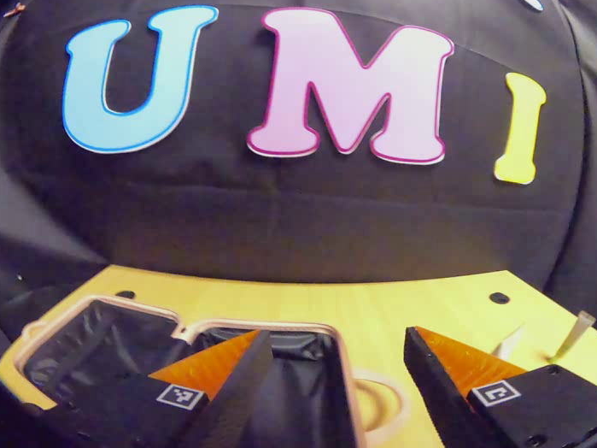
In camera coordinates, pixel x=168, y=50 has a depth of 31.8 centimeters.
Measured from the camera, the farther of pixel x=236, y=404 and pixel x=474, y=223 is pixel x=474, y=223.
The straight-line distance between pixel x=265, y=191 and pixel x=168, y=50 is 32.3 centimeters.
